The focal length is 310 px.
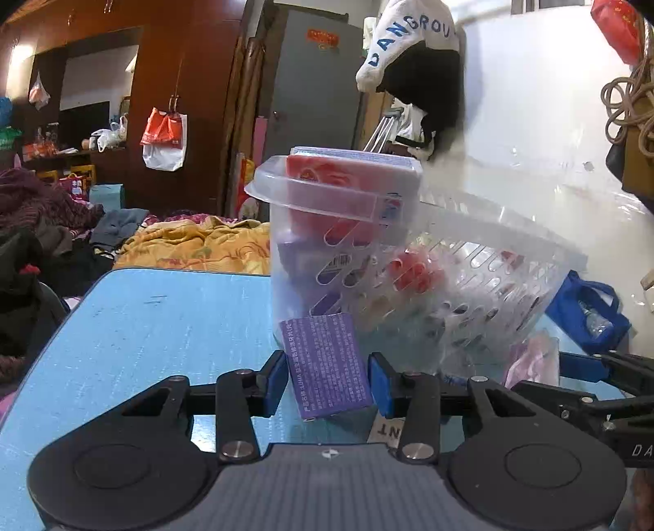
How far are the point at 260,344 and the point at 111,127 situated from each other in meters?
2.62

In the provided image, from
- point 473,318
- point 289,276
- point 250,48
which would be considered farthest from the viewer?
point 250,48

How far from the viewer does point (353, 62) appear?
80.25 inches

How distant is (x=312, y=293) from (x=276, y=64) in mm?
2535

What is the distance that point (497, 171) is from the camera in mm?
902

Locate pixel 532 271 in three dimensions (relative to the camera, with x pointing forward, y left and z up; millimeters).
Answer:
(197, -158, 15)

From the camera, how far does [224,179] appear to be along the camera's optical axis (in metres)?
2.13

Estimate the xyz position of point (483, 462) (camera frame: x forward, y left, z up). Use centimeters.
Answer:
(4.9, -3.2, -3.5)

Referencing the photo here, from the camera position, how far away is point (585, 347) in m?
0.44

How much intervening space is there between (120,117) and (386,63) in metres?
2.15

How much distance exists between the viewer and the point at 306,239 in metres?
0.17

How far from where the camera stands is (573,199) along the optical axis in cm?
60.2

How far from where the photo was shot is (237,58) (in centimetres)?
168.5

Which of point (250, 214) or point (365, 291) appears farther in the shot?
point (250, 214)

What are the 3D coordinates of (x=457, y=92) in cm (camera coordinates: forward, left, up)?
(101.8, -55.9, 85.0)

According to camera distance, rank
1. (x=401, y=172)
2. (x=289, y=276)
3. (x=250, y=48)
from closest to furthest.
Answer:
(x=401, y=172) → (x=289, y=276) → (x=250, y=48)

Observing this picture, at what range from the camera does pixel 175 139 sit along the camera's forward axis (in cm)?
174.3

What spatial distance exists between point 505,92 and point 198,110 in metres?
1.91

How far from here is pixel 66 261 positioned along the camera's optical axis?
0.68 m

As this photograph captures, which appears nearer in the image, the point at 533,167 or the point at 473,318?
the point at 473,318

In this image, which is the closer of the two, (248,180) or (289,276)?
(289,276)

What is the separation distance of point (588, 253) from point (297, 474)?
86.4cm

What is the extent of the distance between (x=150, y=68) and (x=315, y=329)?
2424 millimetres
